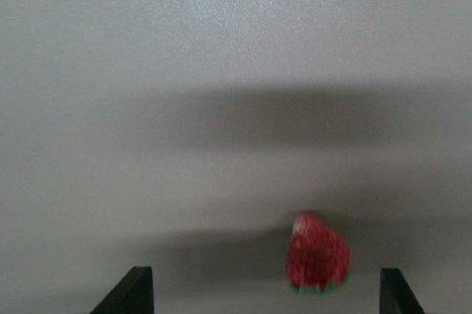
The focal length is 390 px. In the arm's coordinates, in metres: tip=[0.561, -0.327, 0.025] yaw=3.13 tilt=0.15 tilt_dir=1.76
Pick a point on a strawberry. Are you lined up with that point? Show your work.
Strawberry: at (318, 256)
Going straight down, the gripper lands at: (269, 241)
Gap right in the picture ≈ 0.023 m
Gap up in the picture ≈ 0.002 m
Picture right, in the arm's axes = (cos(yaw), sin(yaw)) = (cos(3.13), sin(3.13)) = (-1.000, 0.012)
Picture up, in the arm's axes = (-sin(yaw), cos(yaw)) = (-0.012, -1.000)
Move = gap right × picture right + gap up × picture up = 0.023 × (-1.000, 0.012) + 0.002 × (-0.012, -1.000) = (-0.023, -0.002) m
Goal = tip + move = (0.561, -0.327) + (-0.023, -0.002) = (0.538, -0.329) m
Length of the move = √((-0.023)² + (-0.002)²) = 0.023 m
Lined up (within 0.02 m)? 0.023 ≥ 0.02, so no
